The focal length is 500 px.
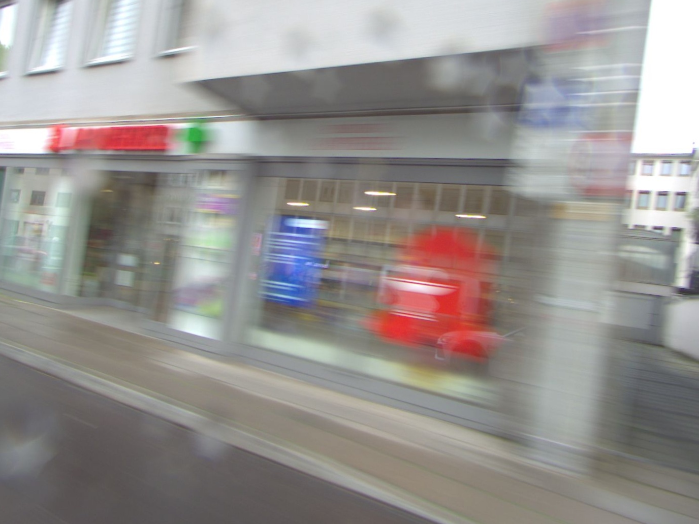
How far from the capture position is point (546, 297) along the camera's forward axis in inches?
205

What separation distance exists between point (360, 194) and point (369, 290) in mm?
3186

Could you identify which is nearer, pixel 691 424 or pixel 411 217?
pixel 691 424

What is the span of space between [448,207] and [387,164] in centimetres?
407

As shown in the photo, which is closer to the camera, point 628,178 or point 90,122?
point 628,178

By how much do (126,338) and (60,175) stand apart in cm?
415

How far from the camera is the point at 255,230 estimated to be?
709cm

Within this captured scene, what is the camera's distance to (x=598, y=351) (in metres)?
4.96

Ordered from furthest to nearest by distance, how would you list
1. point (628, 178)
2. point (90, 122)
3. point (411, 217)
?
1. point (411, 217)
2. point (90, 122)
3. point (628, 178)

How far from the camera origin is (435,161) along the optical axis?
5897 millimetres

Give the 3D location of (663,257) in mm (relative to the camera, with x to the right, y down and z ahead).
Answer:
(15458, -220, 25841)

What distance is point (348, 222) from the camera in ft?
43.7

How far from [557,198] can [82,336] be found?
6.51 metres

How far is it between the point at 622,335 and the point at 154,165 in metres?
7.09

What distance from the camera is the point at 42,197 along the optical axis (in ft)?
37.8

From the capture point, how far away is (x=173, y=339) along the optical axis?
7191mm

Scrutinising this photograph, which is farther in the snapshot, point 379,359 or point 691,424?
point 691,424

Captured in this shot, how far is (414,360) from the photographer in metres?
6.57

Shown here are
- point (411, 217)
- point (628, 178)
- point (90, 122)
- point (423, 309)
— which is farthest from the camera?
point (411, 217)

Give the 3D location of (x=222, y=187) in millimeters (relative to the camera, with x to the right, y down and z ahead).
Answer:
(-1853, -1038, 7195)

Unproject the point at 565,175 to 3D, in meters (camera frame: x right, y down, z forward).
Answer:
(2.09, -0.80, 5.03)

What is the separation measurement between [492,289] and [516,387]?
6.49m

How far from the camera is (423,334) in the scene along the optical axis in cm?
579
